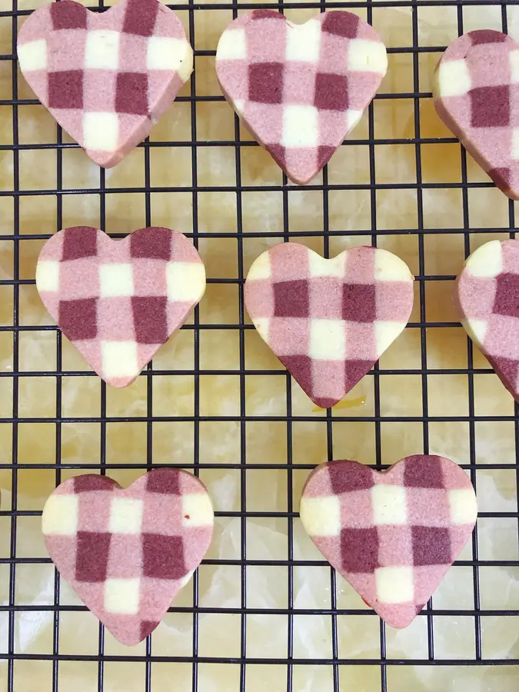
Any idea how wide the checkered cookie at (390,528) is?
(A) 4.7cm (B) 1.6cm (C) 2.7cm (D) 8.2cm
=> A
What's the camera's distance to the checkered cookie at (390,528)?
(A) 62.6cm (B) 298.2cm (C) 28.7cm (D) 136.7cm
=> C
